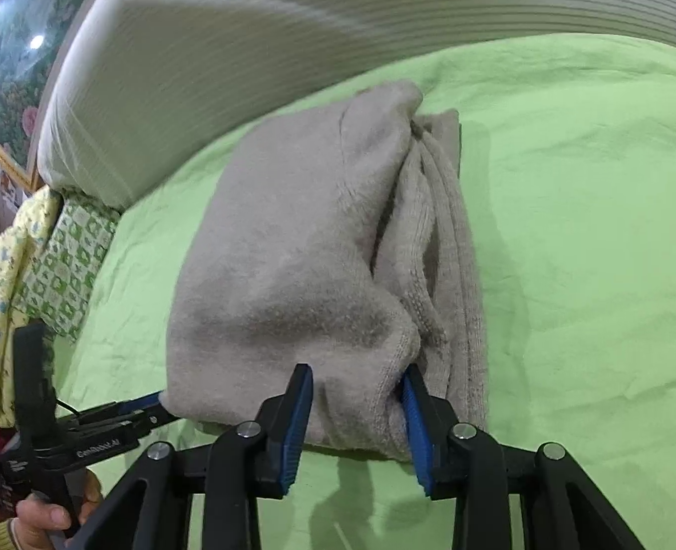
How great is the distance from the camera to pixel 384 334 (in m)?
0.12

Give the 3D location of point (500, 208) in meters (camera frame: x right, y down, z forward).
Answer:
(0.104, -0.045, 0.177)

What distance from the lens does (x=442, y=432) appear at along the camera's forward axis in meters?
0.07

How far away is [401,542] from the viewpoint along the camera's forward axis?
0.11 metres

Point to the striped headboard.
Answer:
(358, 19)

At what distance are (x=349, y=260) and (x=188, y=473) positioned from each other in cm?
10.5

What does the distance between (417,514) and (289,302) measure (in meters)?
0.13

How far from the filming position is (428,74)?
25.7 cm

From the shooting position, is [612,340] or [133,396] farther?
[133,396]

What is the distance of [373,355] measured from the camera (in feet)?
0.40

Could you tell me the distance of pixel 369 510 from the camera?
0.13 metres

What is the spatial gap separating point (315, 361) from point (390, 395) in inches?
1.59

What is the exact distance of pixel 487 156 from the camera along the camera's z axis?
196 millimetres

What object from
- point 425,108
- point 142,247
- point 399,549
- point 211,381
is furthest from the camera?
point 142,247

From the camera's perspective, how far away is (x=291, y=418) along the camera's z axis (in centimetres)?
8.4

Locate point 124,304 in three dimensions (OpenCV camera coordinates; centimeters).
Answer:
(-28.9, 3.3, 34.1)

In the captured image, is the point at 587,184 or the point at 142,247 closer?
the point at 587,184

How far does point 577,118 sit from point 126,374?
1.625 ft
